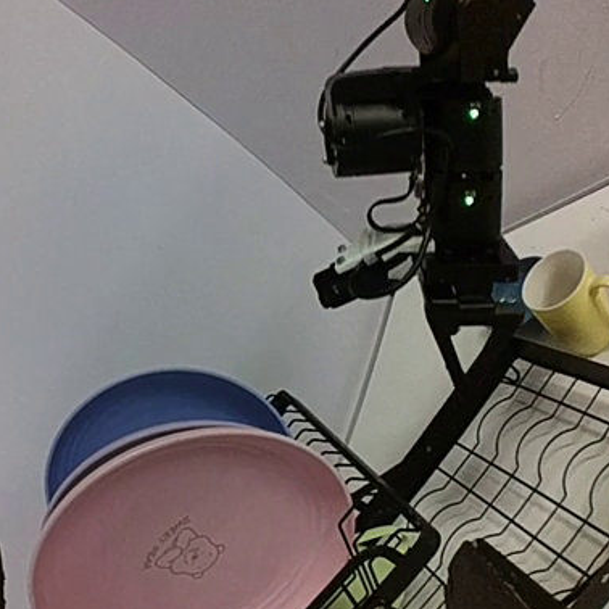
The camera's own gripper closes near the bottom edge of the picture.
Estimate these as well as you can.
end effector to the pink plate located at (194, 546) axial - 15.3 centimetres
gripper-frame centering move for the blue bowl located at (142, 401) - Left 6.1 centimetres; down 14.1 centimetres
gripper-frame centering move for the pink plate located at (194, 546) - Left 2.0 centimetres; down 17.9 centimetres
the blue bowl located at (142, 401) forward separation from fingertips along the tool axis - 25.3 centimetres
